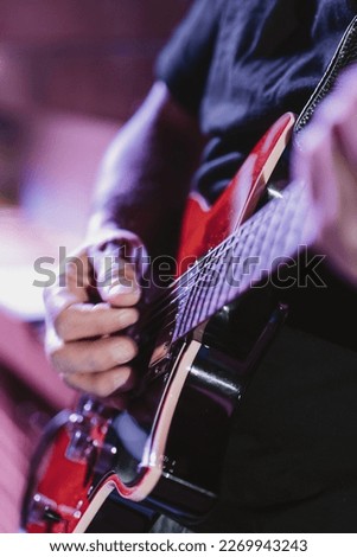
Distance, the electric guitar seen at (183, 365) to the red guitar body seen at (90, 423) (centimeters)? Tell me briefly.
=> It's about 13.5 cm.
